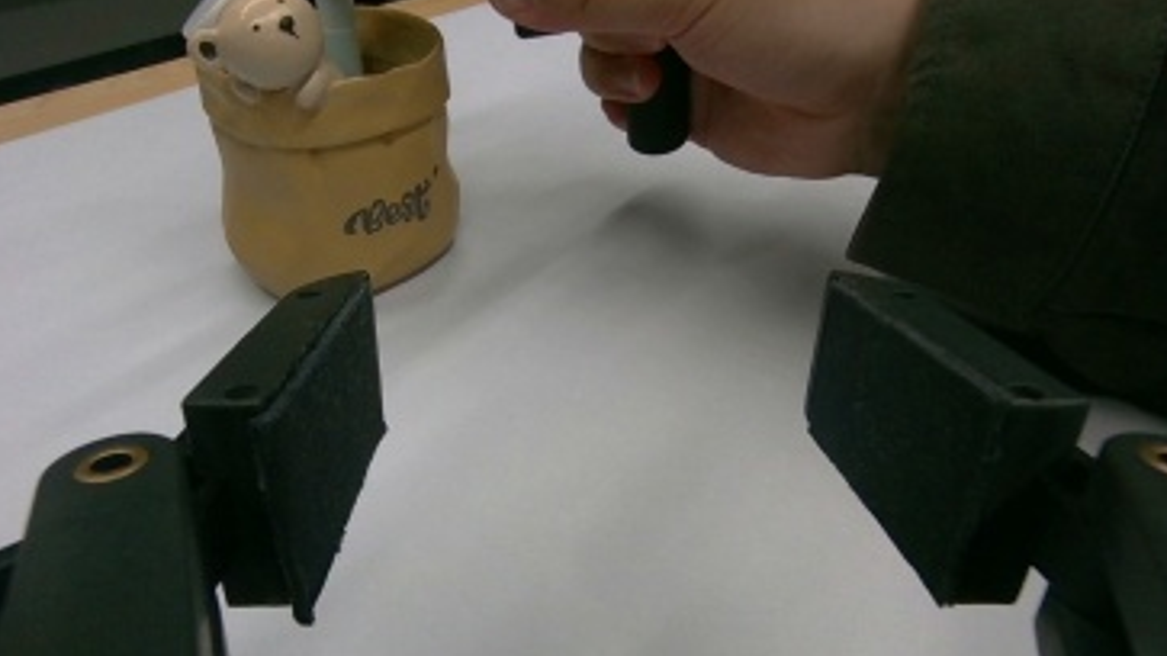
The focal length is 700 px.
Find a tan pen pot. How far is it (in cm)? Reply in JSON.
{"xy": [339, 178], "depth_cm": 21.7}
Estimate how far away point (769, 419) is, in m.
0.215
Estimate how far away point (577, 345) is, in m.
0.237
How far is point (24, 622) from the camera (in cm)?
5.2
